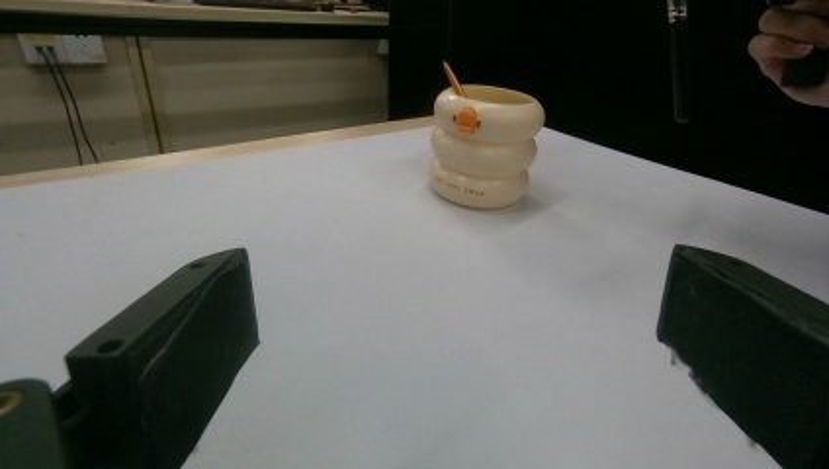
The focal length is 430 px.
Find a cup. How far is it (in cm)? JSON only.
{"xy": [487, 122], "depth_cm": 35.7}
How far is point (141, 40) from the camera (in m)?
1.263
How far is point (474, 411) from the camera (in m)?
0.209
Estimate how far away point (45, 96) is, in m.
1.157
